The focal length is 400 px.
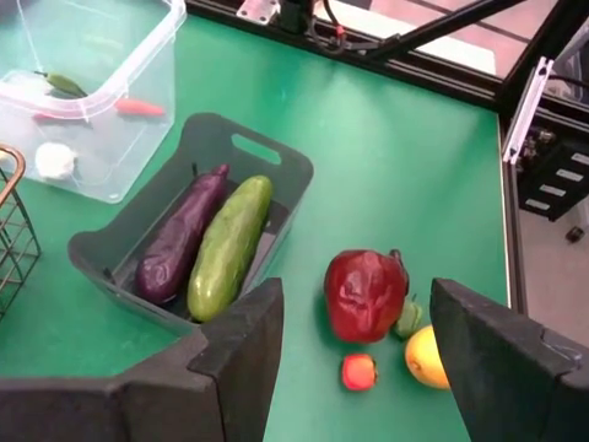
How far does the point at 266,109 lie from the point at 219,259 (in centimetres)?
26.4

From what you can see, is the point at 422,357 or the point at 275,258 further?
the point at 275,258

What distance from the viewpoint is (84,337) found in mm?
353

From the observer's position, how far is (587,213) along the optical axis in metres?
1.620

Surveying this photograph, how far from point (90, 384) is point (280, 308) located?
0.064 m

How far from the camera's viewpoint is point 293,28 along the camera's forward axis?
615 mm

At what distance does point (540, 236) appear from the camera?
1585mm

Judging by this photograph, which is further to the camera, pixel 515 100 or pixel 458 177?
pixel 515 100

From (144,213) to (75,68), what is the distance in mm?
231

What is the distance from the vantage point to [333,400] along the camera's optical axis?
1.151 feet

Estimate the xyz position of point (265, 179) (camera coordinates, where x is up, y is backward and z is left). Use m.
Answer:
(0.043, -0.423, 0.030)

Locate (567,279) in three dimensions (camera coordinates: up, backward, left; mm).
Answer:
(-230, -1486, -1079)

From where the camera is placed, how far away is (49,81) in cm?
49.1

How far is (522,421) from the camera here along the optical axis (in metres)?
0.063

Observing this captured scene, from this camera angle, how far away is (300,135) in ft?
1.727

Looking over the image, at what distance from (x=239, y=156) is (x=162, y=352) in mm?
377

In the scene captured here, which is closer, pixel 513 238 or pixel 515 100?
pixel 513 238
